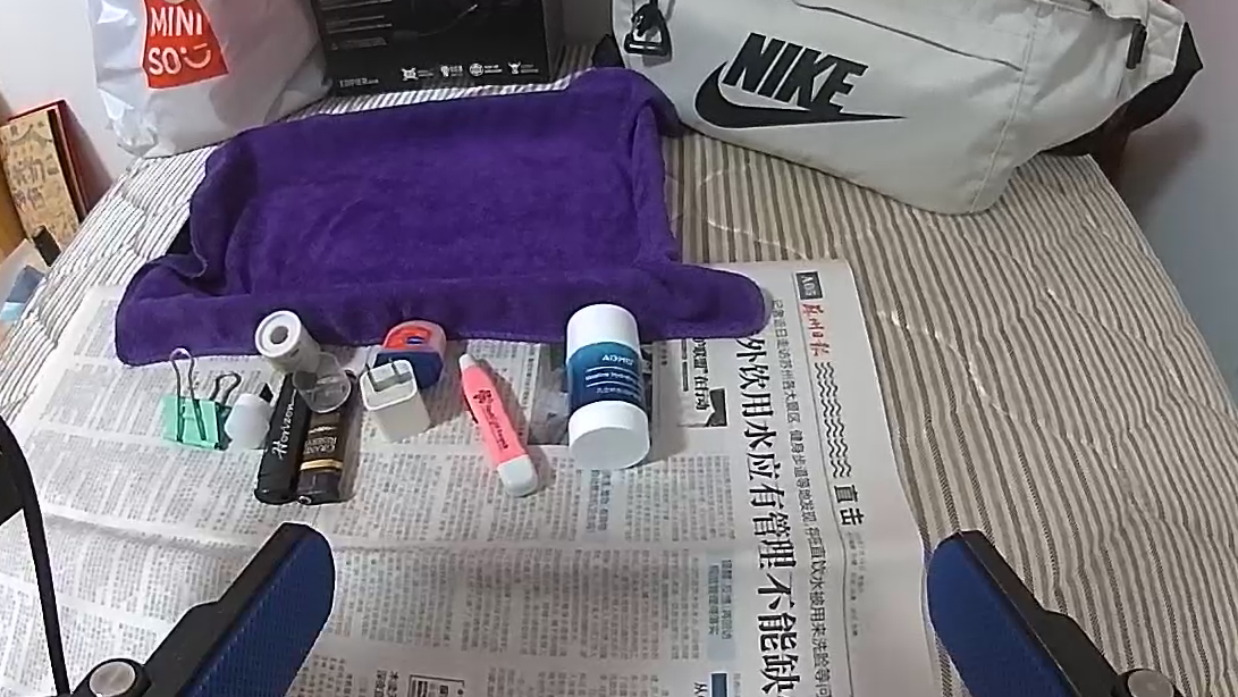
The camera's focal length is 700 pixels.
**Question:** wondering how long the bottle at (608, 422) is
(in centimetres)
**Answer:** 8.0 centimetres or so.

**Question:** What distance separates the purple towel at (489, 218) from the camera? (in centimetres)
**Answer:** It's roughly 44.2 centimetres from the lens.

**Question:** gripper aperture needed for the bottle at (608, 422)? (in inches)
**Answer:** 1.3 inches, roughly.

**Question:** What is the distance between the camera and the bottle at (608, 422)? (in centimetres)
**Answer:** 29.6 centimetres, roughly.

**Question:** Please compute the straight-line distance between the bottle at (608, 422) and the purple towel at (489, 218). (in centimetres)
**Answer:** The distance is about 20.2 centimetres.

